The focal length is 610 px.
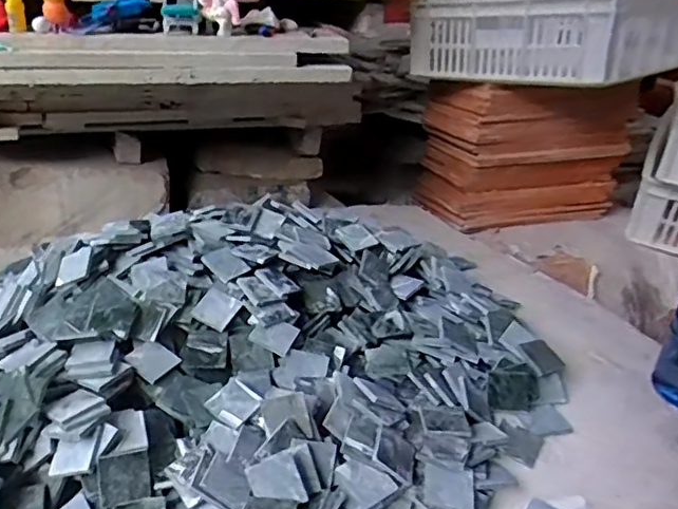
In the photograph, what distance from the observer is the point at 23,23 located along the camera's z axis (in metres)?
0.89

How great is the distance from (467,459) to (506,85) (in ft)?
3.00

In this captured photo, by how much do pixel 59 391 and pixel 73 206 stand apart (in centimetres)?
60.0

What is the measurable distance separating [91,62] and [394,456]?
0.69m

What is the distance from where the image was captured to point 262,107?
4.051 ft

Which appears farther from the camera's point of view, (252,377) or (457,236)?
(457,236)

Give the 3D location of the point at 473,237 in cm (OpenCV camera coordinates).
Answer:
(28.9, -3.7, 136.5)

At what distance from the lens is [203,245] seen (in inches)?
31.00

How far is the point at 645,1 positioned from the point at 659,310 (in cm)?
56.4

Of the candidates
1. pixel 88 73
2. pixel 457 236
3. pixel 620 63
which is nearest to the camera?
pixel 88 73

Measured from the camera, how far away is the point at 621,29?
113.1 centimetres

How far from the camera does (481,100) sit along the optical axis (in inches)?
53.93

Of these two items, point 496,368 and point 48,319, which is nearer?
point 48,319

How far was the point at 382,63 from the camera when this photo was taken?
213.5 cm

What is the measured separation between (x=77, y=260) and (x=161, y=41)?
0.39 metres

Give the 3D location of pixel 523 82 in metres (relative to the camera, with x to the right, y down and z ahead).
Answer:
(0.363, -0.341, 1.272)

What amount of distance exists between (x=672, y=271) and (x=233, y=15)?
3.103 ft

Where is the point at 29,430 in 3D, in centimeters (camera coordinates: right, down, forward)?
(-31.1, 17.6, 58.7)

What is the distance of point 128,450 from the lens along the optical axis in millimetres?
585

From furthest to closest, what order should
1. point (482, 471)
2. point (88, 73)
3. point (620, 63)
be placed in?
point (620, 63), point (88, 73), point (482, 471)

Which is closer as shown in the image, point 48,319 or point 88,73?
point 48,319

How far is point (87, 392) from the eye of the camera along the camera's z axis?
62.5 cm

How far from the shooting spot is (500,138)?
1370 mm
